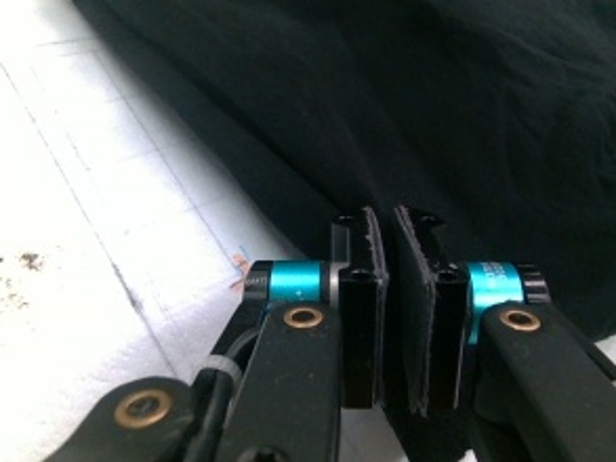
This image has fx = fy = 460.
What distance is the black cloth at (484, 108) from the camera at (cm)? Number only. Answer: 17.1
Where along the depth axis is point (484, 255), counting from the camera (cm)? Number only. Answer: 13.2
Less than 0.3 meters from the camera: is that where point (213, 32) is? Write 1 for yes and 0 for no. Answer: 1
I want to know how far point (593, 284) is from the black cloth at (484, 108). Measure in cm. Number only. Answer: 7.7
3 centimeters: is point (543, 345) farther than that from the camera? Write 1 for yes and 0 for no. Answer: 1
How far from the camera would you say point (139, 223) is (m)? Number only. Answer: 0.127
